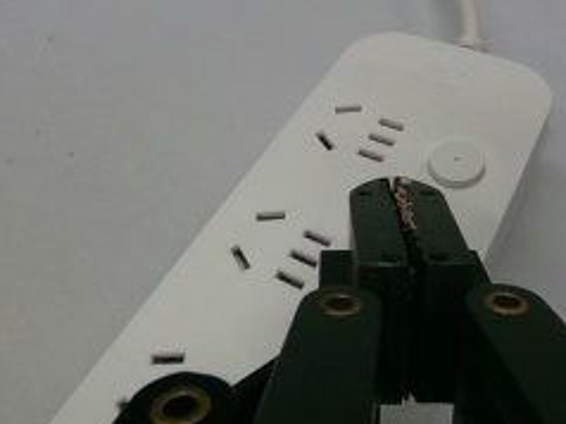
If you're looking at the round button at 455,165 in the image and want to look at the power strip next, which way do you shift your gaze, left or right? -> left
If you cut the photo vertically between the round button at 455,165 and the power strip, would the power strip be on the right-hand piece? -> no
Counting pixel rows from the top of the image, which of the power strip or the round button at 455,165 has the higher row index? -> the power strip
In image coordinates where y increases downward, which object has the bigger y value: the power strip or the round button at 455,165? -> the power strip
